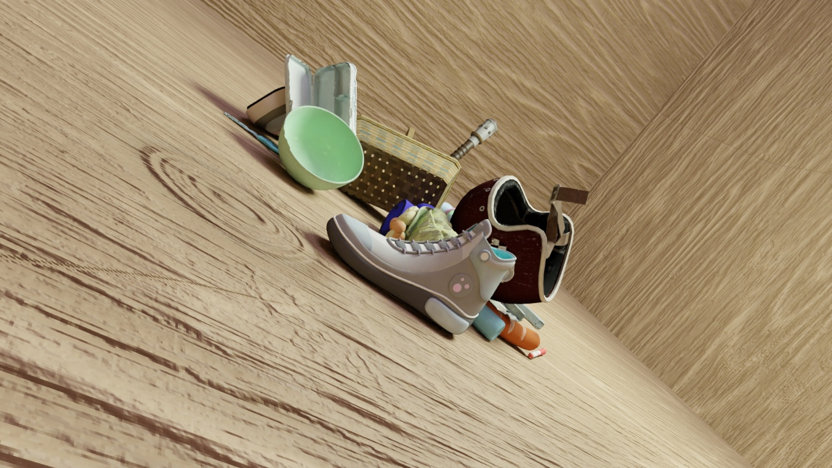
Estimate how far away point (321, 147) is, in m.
0.97
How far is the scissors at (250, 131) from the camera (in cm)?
105.4
